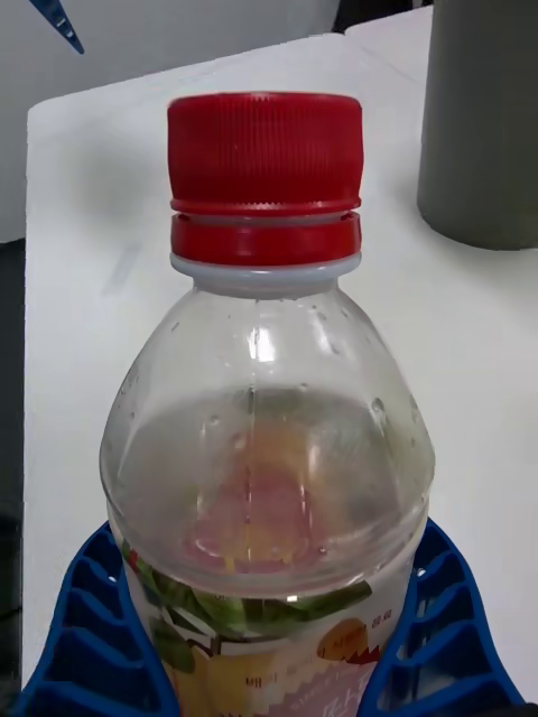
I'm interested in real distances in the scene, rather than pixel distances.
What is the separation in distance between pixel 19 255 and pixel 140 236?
5.089 ft

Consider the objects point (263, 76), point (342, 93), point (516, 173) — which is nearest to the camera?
point (516, 173)

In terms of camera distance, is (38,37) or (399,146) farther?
(38,37)

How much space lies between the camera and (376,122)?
1.992 feet

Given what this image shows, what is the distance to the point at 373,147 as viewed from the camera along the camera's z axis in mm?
569

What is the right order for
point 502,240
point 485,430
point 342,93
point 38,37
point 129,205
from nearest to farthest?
1. point 485,430
2. point 502,240
3. point 129,205
4. point 342,93
5. point 38,37

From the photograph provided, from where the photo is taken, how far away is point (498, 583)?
25.5 cm

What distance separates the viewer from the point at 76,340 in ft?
1.315

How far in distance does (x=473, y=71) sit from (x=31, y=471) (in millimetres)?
443

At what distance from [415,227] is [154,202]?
30.4 centimetres

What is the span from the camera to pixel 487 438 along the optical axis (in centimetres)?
31.2

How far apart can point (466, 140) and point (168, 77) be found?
617mm

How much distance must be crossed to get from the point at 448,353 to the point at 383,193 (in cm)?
23.7

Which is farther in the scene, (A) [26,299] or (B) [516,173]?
(A) [26,299]

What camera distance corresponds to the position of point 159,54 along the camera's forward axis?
143.6cm

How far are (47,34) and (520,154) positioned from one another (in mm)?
1520

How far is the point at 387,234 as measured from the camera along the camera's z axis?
46.0cm

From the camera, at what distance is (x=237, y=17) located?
4.737 feet

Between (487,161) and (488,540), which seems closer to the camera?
(488,540)

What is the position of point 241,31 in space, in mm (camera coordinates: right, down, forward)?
(-78, -1125, 1480)

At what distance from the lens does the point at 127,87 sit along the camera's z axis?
29.98 inches

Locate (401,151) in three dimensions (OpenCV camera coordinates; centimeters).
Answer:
(17.5, -26.8, 55.7)

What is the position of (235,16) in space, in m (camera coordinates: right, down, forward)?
(-0.094, -1.146, 1.440)
